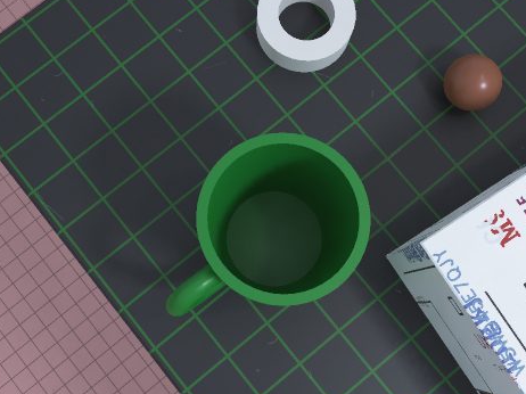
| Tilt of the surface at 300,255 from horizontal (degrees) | 0 |
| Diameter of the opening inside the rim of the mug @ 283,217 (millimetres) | 66 |
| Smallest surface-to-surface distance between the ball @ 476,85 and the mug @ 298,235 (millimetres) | 90 |
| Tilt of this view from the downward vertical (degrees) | 9 |
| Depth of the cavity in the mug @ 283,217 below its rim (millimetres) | 87 |
